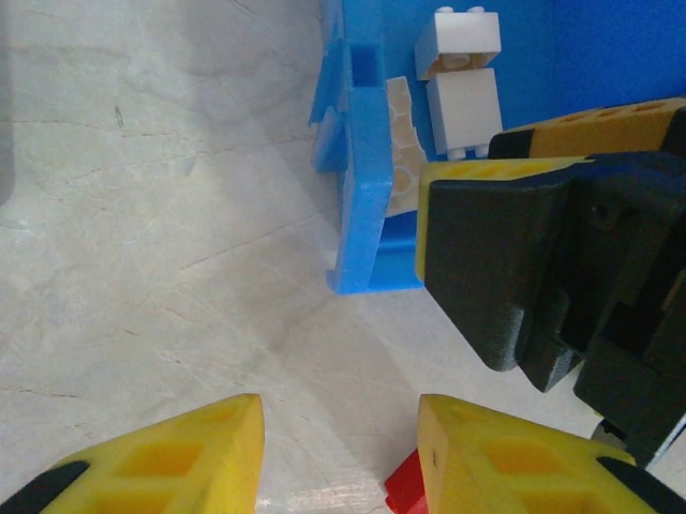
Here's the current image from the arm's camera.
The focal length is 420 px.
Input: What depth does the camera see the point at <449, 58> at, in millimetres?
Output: 204 millimetres
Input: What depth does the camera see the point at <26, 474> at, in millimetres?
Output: 202 millimetres
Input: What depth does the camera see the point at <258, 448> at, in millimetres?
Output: 89 millimetres
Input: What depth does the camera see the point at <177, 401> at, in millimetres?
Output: 212 millimetres
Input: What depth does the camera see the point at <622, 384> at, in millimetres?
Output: 83 millimetres
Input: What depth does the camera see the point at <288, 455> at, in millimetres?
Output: 220 millimetres
